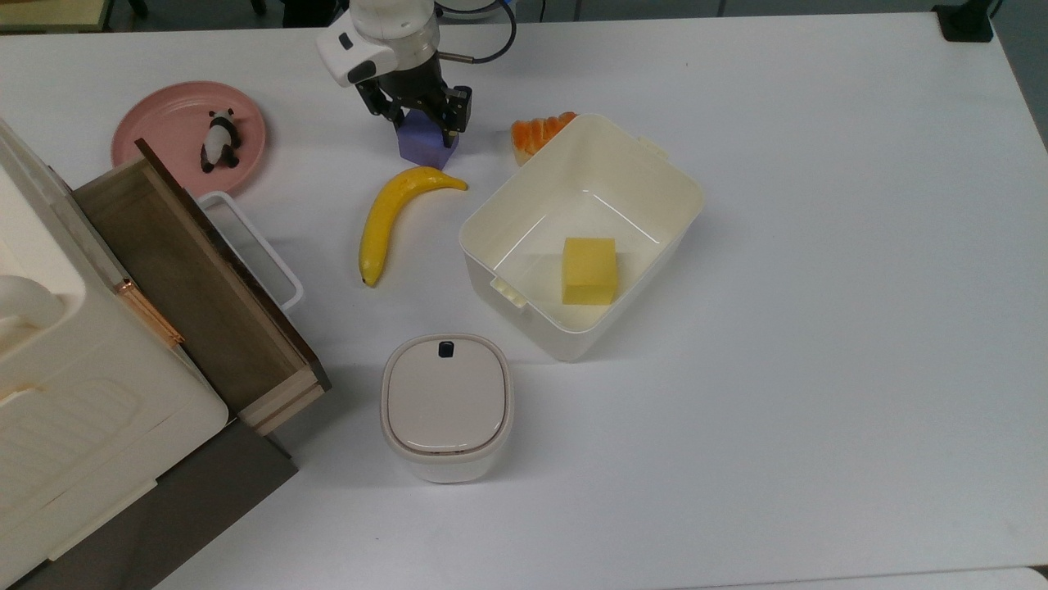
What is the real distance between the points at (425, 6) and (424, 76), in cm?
9.2
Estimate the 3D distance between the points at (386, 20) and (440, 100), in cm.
15.5
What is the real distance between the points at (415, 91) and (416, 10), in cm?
11.4
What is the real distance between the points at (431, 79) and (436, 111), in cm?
7.0
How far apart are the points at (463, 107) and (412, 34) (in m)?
0.135
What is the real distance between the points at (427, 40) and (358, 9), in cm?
7.9
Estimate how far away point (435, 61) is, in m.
0.825
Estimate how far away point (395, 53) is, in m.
0.767
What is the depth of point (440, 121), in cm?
91.1
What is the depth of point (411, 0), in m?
0.719
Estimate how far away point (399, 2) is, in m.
0.710
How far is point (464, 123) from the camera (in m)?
0.901
